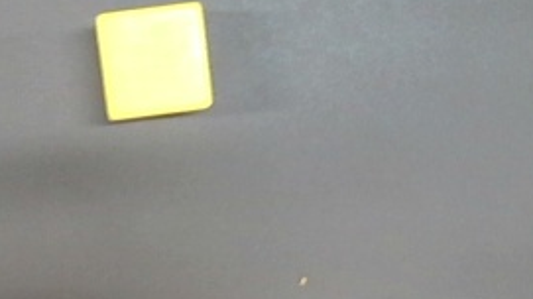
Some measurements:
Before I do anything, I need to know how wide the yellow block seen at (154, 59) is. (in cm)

5.4 centimeters

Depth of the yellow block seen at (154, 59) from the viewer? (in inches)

13.8 inches

